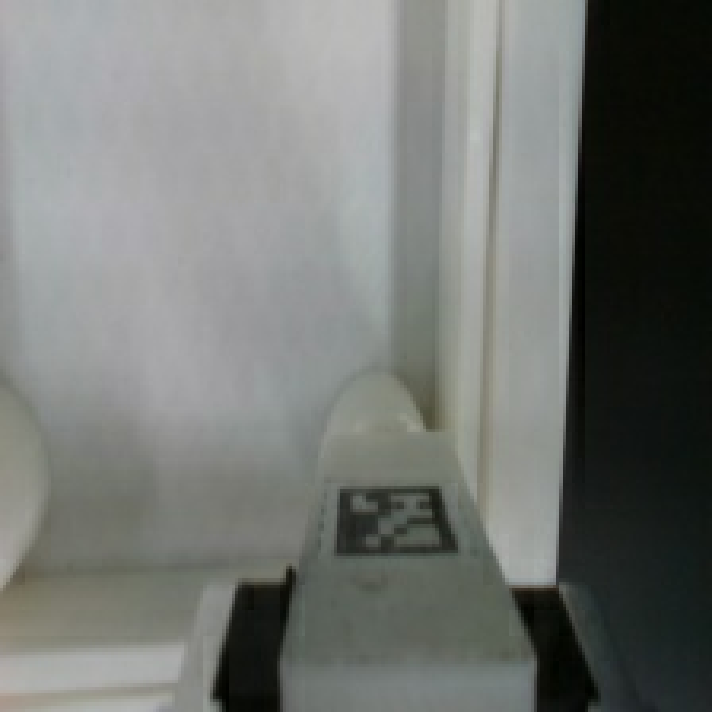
Q1. What's the z-distance of the surface at (341, 351) from the camera? A rough figure will do.
A1. That's 153 millimeters.

Q2. Please verify whether the lens is less than 240 millimeters from the surface at (125, 618). (yes/no)
A2. Yes

Q3. What's the camera depth reading for the surface at (583, 440)? A rough figure will do.
A3. Looks like 168 millimeters.

Q4. I'd like the distance from the camera to the surface at (637, 274). A rough figure will do.
A4. Around 161 millimeters.

